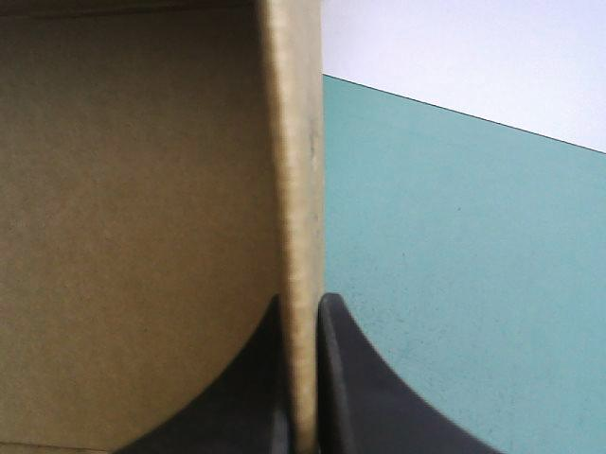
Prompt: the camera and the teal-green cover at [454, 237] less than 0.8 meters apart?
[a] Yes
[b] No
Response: a

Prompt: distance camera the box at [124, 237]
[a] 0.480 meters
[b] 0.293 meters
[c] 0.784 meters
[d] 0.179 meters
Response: d

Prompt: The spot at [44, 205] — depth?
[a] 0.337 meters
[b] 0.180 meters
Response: b

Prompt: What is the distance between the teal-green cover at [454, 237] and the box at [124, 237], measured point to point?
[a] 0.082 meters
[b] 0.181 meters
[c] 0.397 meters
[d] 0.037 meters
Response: c

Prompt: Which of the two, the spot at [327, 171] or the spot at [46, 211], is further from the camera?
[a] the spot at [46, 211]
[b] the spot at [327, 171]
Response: b

